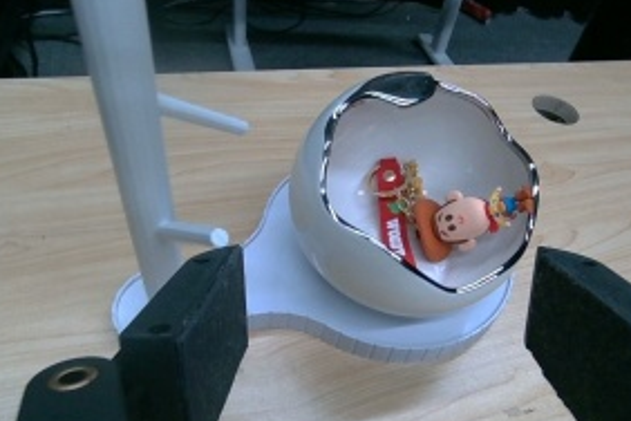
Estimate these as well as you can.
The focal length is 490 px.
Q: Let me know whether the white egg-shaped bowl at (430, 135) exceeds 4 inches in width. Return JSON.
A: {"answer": true}
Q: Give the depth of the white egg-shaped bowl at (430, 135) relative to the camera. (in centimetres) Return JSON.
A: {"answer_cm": 30.8}
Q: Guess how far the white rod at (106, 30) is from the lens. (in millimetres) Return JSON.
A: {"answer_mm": 143}
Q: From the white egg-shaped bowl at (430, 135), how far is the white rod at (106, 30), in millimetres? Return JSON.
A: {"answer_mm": 208}
